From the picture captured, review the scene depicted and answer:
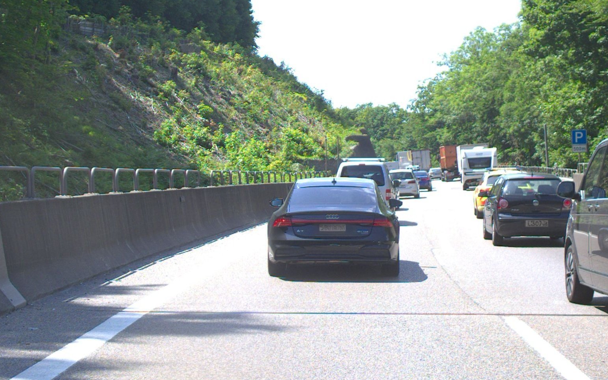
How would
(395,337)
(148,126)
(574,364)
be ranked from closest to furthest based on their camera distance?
(574,364)
(395,337)
(148,126)

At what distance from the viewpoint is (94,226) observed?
1896 cm

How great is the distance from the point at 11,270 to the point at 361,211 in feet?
17.8

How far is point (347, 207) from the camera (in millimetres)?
18256

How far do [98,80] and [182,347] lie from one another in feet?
217

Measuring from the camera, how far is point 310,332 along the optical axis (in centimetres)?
1274

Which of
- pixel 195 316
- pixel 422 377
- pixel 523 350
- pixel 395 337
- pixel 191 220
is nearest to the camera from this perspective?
pixel 422 377

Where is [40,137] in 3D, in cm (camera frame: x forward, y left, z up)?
(6175, 1210, 240)

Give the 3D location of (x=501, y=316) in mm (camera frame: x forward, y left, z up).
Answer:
(14087, -2049, -1313)

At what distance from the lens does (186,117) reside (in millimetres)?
79748

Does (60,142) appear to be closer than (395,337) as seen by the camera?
No

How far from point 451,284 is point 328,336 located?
5975 mm

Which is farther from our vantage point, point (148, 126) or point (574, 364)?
point (148, 126)

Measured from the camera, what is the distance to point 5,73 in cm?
6797

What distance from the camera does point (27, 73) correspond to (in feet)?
228

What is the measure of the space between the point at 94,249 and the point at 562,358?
30.4 feet

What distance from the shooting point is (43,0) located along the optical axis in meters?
65.5

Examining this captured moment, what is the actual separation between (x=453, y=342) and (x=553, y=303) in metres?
3.99

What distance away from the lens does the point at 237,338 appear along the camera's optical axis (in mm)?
12332

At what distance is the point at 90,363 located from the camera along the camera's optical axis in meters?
10.6

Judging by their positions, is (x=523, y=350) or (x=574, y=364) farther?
(x=523, y=350)

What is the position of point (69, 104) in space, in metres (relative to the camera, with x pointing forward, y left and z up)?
(66.01, 11.54, 4.19)

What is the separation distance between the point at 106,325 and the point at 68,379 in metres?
3.34
